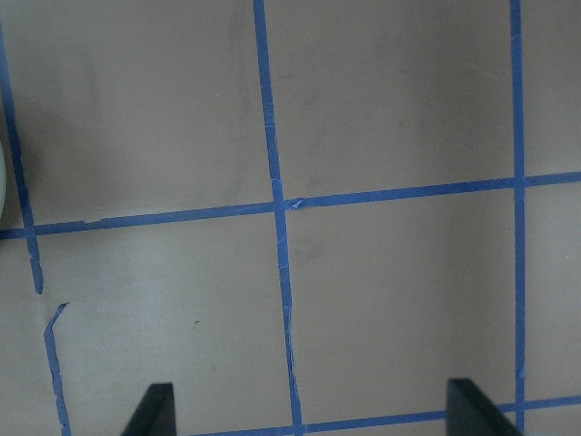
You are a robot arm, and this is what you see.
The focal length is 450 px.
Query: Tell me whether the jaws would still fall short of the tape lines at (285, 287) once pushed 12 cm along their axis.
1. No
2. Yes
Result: 2.
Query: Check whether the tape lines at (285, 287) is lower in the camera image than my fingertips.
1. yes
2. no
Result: 2.
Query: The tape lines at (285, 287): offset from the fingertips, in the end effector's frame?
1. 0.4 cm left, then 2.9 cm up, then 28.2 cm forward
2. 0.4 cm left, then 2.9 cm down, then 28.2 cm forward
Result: 2.
